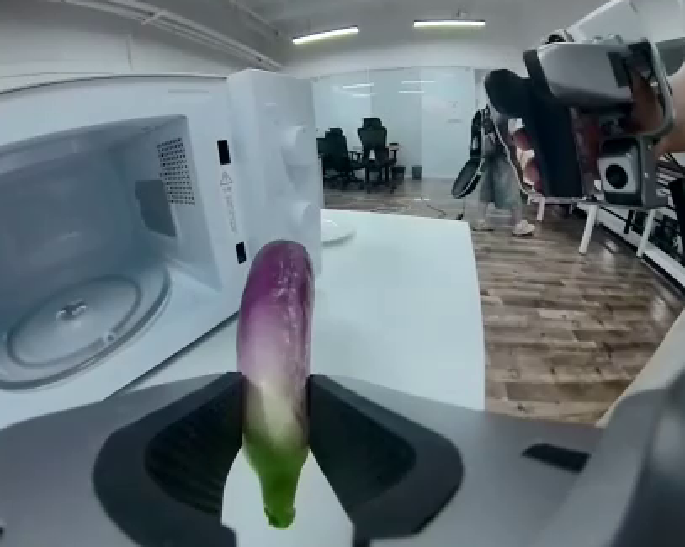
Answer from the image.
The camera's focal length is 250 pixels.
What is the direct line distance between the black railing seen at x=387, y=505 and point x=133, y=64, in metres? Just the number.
no black railing visible
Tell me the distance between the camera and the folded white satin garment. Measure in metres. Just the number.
no folded white satin garment in view
What's the distance to point x=330, y=51 from the camera position, in metres? Just the number.
3.91
Where in the image do you see the round turntable, and how far from the camera (in metres)?
x=66, y=327, 0.16 m
